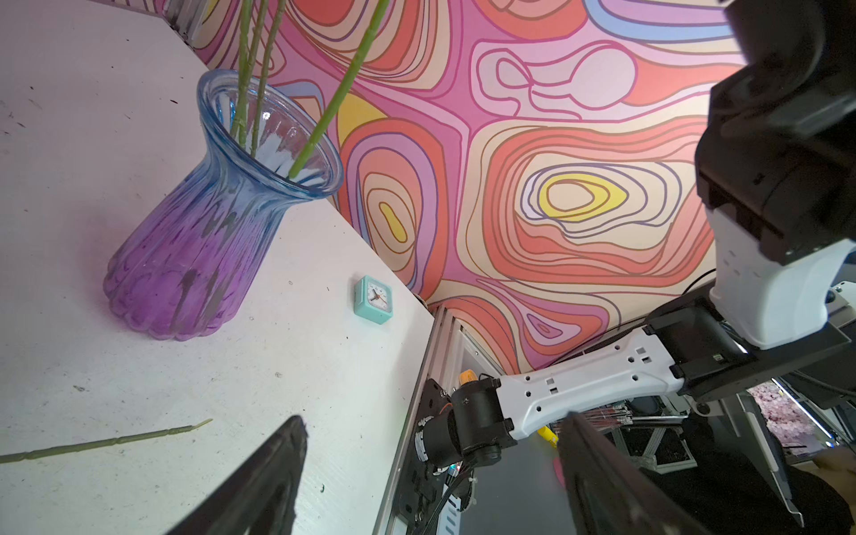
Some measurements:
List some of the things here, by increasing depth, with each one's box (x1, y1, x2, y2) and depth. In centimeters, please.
1. blue purple glass vase: [103, 70, 343, 340]; 23.6 cm
2. teal alarm clock: [354, 276, 393, 324]; 49.0 cm

